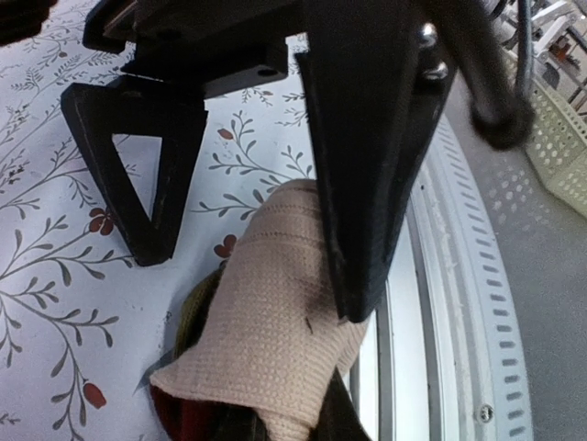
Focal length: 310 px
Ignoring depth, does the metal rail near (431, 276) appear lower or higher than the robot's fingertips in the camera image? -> Higher
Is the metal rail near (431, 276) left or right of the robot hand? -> Right
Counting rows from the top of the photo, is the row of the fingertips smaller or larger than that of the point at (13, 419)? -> Smaller
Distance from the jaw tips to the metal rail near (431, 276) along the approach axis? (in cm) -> 7.3 cm
